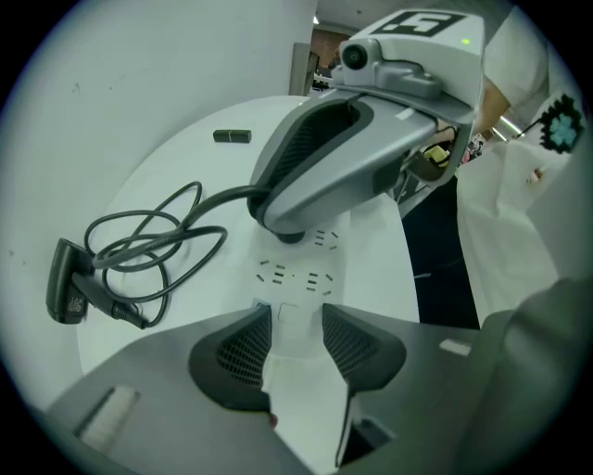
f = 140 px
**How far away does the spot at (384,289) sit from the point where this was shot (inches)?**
5.6in

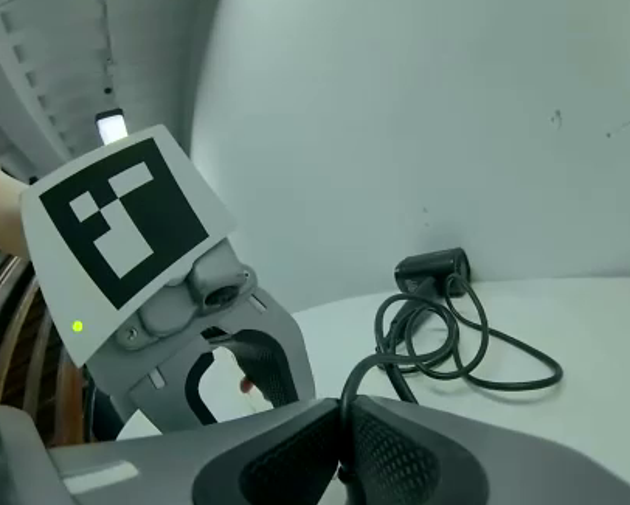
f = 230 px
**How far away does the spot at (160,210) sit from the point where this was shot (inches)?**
3.6in

